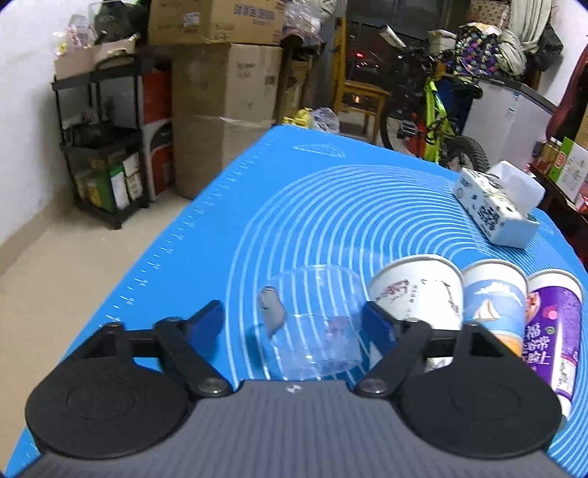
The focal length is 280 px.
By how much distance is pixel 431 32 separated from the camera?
6.021ft

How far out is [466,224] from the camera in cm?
33.1

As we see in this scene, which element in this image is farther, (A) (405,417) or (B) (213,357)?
(B) (213,357)

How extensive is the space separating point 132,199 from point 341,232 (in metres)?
0.92

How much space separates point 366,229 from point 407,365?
223mm

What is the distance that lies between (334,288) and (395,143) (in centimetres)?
166.8

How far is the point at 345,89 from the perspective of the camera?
170.0 cm

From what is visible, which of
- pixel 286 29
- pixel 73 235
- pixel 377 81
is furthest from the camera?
pixel 377 81

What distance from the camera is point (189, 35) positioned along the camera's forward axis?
57.3 centimetres

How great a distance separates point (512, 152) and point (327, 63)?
1479 mm

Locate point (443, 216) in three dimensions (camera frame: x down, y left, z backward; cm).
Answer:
(-3.2, -20.3, -33.5)

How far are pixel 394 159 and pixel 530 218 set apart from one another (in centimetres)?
26.7

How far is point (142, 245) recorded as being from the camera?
82.5cm

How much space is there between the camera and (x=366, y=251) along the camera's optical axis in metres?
0.25

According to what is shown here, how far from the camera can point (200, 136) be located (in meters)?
0.86

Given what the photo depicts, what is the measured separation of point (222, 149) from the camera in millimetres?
866

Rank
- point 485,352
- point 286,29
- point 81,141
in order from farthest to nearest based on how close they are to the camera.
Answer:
point 286,29 > point 81,141 > point 485,352

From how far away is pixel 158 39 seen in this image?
0.60m

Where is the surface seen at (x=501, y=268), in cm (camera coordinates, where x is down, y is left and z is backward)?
(2.1, -15.1, -15.9)

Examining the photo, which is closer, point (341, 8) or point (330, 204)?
point (330, 204)

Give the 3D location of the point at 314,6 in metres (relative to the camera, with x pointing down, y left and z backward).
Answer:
(-1.403, -0.120, -1.208)

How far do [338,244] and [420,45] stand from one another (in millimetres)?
3042

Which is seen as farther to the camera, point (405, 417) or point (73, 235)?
point (73, 235)
